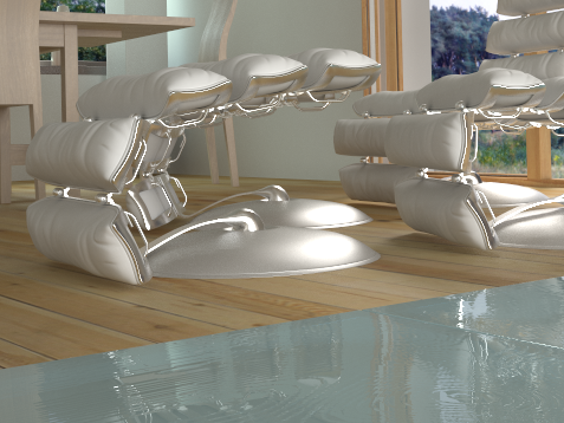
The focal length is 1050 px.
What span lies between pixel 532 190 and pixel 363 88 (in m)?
1.62

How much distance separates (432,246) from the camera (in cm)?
237

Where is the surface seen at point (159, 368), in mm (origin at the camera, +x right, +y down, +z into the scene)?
(-141, 180, 1262)

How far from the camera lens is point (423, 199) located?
2.39 m

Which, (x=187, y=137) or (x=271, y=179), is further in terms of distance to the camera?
(x=187, y=137)

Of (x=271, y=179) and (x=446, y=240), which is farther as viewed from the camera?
(x=271, y=179)

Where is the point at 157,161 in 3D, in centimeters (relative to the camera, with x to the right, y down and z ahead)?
(-35, -14, 300)

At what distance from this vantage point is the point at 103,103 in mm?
2174

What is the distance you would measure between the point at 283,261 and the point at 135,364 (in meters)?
0.75

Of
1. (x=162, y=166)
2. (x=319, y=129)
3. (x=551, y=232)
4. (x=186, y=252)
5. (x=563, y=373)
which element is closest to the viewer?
(x=563, y=373)

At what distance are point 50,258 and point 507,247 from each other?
3.18 feet

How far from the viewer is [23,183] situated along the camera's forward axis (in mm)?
6035

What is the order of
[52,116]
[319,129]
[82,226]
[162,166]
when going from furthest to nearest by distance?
[52,116], [319,129], [162,166], [82,226]

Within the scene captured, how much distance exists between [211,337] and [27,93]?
2739mm

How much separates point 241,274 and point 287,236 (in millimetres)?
186

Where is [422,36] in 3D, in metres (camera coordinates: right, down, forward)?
(0.72, -0.90, 5.28)

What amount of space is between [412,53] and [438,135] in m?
3.16

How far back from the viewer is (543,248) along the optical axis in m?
2.24

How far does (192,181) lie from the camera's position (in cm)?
573

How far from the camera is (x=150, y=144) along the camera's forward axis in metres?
2.85

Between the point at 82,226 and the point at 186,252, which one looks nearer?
the point at 82,226

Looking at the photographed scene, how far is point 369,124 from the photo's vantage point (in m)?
3.46

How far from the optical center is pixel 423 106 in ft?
8.25
